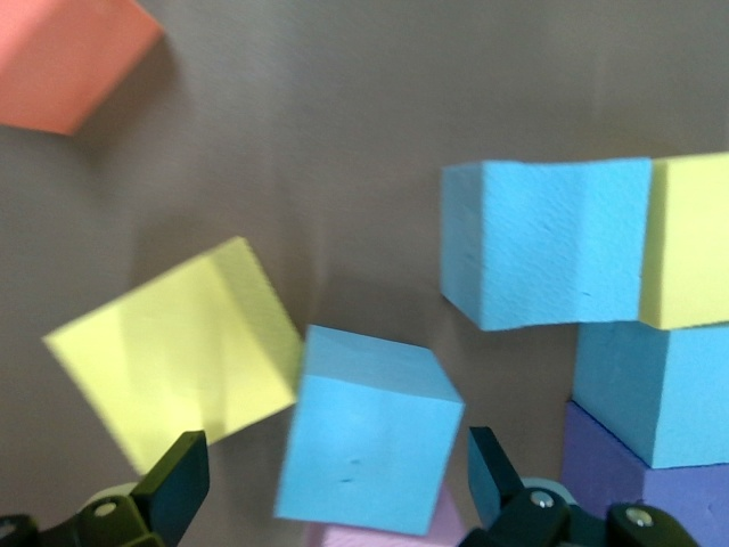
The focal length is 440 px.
Q: How far back from the lens is the yellow cube near (x=685, y=291)?
A: about 6 inches
Q: Are the gripper fingertips closer than 3.9 inches to the bumpy light blue foam cube near (x=654, y=384)?
A: no
Q: I need the distance between the fingertips and the orange cube near (x=66, y=50).
A: about 6 inches
Q: Sideways adjustment for the yellow cube near (x=685, y=291)?
A: 5 inches right
